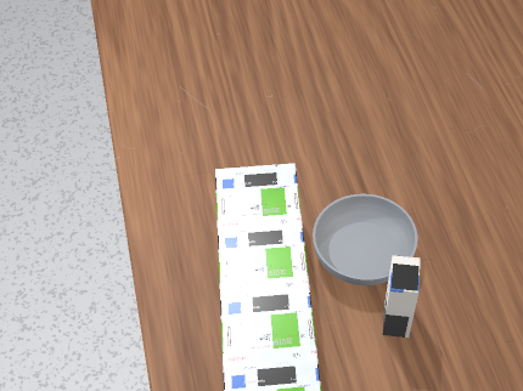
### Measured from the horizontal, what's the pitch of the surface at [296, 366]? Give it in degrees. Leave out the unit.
0

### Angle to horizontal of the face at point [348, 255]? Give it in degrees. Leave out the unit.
0

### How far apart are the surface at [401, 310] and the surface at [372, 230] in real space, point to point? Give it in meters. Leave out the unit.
0.105

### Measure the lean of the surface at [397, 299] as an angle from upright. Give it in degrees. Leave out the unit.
0

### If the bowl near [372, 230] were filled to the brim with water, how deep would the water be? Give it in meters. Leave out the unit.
0.021

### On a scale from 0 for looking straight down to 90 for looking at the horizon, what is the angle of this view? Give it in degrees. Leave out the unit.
38

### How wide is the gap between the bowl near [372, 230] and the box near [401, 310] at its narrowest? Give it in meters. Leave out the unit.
0.008

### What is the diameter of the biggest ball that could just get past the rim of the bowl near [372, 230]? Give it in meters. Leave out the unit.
0.078

